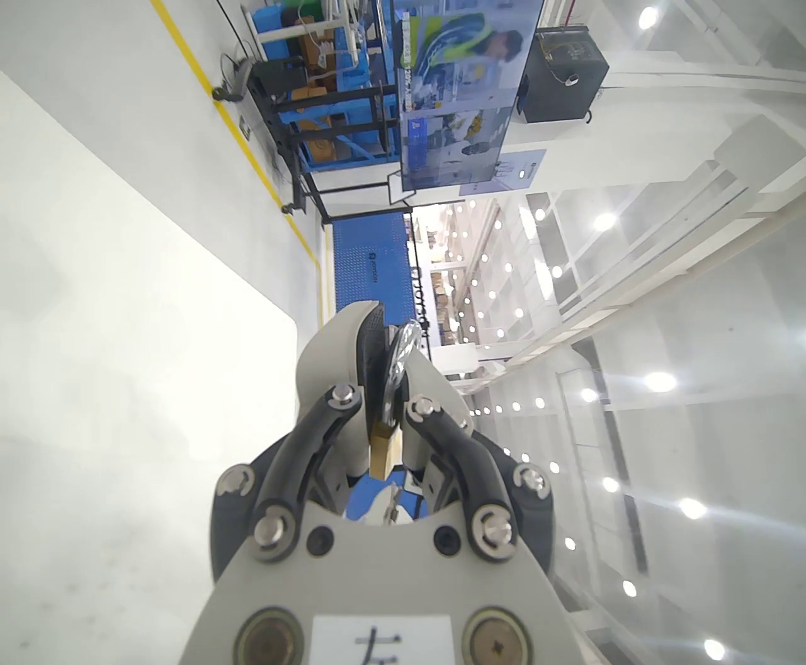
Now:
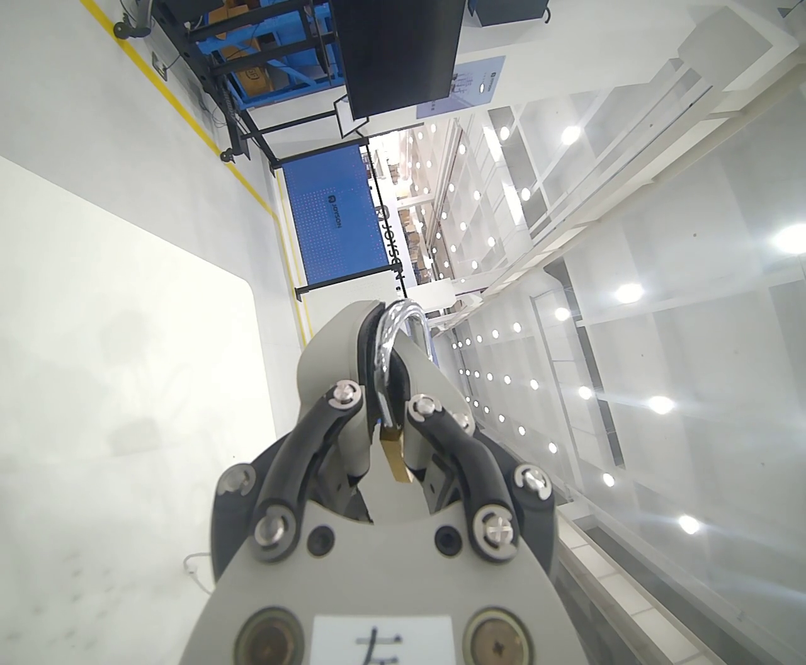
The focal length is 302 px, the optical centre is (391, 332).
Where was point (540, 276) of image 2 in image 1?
[567, 353]
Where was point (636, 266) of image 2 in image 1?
[669, 355]
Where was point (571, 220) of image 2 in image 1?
[602, 301]
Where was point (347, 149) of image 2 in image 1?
[392, 215]
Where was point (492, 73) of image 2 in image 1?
[532, 163]
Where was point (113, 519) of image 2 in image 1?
[144, 517]
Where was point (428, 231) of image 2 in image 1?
[457, 295]
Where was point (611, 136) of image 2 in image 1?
[645, 227]
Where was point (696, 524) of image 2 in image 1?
[722, 650]
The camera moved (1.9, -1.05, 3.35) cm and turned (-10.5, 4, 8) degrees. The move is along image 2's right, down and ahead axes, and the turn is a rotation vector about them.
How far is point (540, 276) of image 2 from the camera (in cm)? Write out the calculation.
In image 1: (567, 353)
Lens distortion: small
Without the rotation = (567, 353) rotated by (10.5, -4, -8) degrees = (539, 275)
Shift in x = 539 - 540 = -1 px, too small to triangulate
Depth by eye ≈ 637.3 cm
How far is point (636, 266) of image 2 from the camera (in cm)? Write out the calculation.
In image 1: (669, 355)
Lens distortion: too large to triangulate
Depth by eye ≈ 464.8 cm
